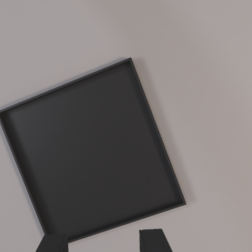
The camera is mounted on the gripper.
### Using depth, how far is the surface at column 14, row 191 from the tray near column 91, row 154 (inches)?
3.8

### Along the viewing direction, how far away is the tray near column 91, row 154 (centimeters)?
30.6

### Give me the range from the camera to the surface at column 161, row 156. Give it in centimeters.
30.0

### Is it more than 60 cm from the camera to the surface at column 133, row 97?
no

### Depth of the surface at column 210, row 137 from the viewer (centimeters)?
29.7

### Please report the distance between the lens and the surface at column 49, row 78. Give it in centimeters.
30.6

